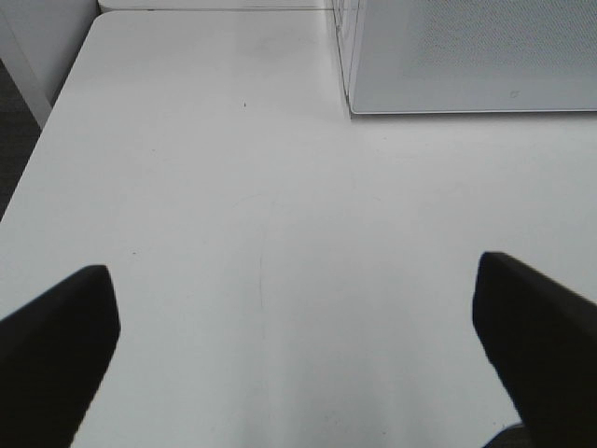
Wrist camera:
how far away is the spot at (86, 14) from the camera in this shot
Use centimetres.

66.3

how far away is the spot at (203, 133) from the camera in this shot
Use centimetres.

52.3

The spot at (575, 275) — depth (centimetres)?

41.1

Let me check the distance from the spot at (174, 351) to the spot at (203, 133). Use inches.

9.9

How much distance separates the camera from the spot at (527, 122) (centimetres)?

53.7

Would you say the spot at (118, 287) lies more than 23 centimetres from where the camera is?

Yes.

